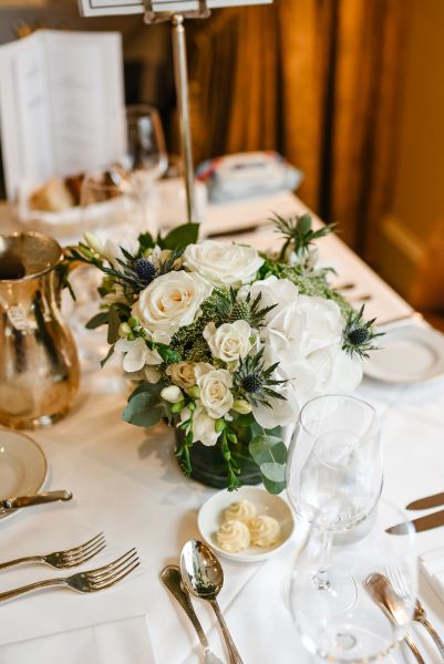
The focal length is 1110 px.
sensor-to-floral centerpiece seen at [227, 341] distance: 92.6 centimetres
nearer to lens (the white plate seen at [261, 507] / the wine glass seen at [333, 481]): the wine glass
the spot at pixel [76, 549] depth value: 99.6 centimetres
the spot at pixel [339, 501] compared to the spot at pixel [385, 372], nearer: the spot at pixel [339, 501]
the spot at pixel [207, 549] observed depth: 98.1 centimetres
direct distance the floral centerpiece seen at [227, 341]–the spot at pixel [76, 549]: 24.1 centimetres
